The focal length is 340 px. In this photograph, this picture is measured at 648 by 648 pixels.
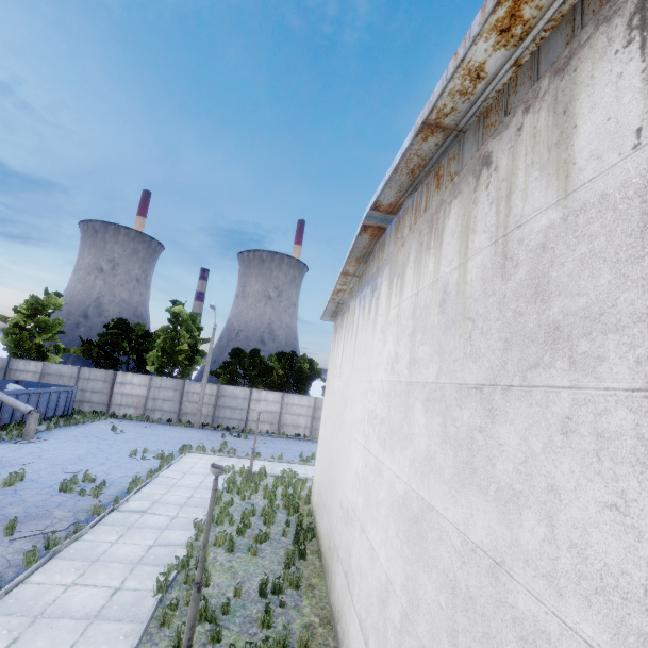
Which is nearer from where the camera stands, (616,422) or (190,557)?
(616,422)

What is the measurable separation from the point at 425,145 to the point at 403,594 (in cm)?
584

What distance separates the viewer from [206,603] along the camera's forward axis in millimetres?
7128

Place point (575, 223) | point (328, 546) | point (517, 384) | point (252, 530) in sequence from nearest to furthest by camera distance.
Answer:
1. point (575, 223)
2. point (517, 384)
3. point (328, 546)
4. point (252, 530)

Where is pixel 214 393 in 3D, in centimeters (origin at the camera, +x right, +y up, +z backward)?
(-964, -613, -3009)

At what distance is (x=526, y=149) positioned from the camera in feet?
9.98

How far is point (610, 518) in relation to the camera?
5.83 ft

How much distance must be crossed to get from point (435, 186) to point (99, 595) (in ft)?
34.5

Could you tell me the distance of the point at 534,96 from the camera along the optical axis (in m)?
3.04

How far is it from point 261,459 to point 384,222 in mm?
17398

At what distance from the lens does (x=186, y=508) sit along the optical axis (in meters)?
12.4

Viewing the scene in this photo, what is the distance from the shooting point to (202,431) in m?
27.4

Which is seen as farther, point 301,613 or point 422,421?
point 301,613

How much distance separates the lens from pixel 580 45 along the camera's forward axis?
2.57 metres

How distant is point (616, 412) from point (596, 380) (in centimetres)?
21

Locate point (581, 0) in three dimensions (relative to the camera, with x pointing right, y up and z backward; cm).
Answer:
(199, 249, -264)

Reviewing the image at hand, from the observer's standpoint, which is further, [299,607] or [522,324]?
[299,607]

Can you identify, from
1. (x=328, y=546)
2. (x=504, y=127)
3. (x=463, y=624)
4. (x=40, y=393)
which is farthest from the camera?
(x=40, y=393)

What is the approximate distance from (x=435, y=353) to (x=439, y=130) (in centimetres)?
287

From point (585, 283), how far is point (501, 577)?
7.26ft

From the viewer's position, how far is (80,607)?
6930 millimetres

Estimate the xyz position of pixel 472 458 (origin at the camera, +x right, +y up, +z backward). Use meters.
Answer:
(1.38, -1.24, -3.10)

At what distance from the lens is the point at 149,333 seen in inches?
1381
